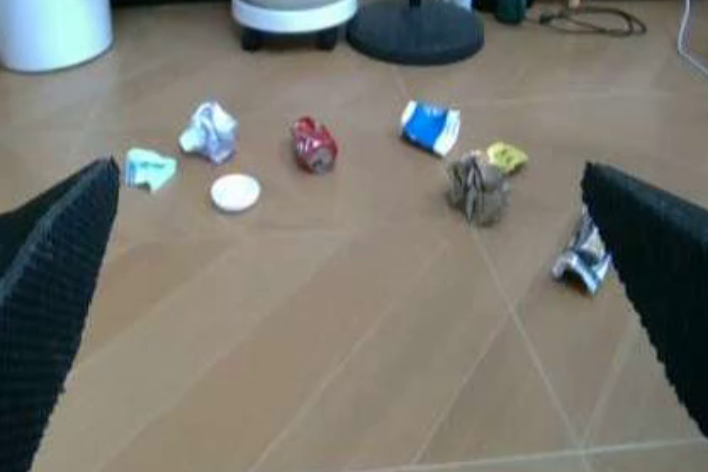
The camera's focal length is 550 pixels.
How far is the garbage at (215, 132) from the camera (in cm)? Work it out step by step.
Real size: about 11.1 cm
Edge pixels: (189, 122), (235, 140)
Apparent size = sqrt((235 - 189)^2 + (140 - 122)^2) = 49 px
Depth = focal length * real size / apparent size = 550 * 11.1 / 49 = 124.6 cm
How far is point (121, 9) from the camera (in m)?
2.02
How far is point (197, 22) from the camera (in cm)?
186.1
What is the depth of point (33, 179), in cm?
114.3
